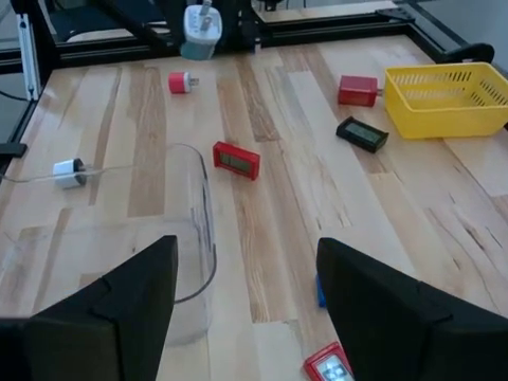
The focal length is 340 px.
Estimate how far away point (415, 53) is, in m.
0.650
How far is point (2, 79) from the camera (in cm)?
67.7
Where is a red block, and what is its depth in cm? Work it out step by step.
Position in the image: (237, 159)
Edges: (213, 151), (259, 168)
Span in the image = √((259 - 213)² + (168 - 151)²) = 49 px
Real span ≈ 6.5 cm
Distance from the camera = focal length · real span / span in the image = 340 · 6.5 / 49 = 45.1 cm
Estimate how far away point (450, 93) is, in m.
0.532
